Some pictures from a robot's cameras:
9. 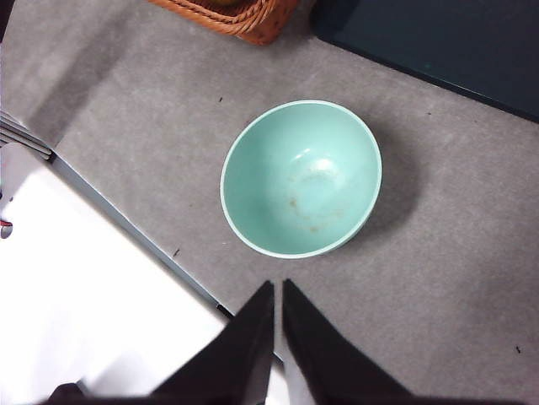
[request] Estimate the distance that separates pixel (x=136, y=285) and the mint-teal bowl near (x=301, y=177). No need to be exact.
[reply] ~18 centimetres
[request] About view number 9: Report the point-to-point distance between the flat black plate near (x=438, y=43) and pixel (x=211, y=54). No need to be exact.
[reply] ~22 centimetres
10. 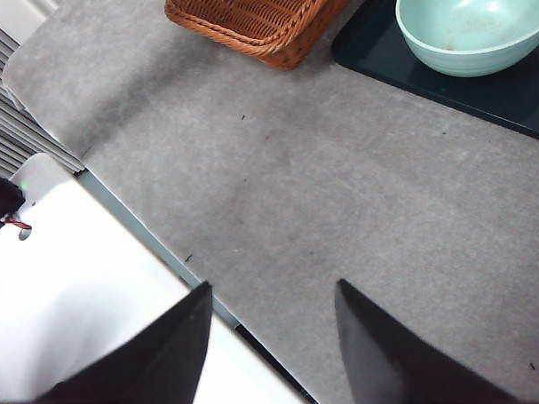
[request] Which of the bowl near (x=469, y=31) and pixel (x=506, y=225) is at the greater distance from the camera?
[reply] the bowl near (x=469, y=31)
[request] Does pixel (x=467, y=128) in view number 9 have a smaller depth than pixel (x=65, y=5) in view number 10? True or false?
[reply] true
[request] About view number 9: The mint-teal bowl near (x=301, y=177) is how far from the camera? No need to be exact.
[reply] ~33 centimetres
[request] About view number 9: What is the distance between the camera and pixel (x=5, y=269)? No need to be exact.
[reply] ~42 centimetres
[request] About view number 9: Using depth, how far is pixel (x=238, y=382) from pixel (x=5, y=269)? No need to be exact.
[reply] ~46 centimetres
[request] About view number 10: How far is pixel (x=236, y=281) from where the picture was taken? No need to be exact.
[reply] ~35 centimetres
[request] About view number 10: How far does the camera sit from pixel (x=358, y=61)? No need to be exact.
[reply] ~39 centimetres
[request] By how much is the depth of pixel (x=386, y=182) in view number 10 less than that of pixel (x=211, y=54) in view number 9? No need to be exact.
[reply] 7 centimetres
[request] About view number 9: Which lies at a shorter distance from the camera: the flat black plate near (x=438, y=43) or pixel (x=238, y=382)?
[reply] pixel (x=238, y=382)
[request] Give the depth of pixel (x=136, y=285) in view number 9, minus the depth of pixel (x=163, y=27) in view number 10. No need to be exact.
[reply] -19 centimetres
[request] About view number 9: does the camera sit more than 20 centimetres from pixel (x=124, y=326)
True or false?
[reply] true
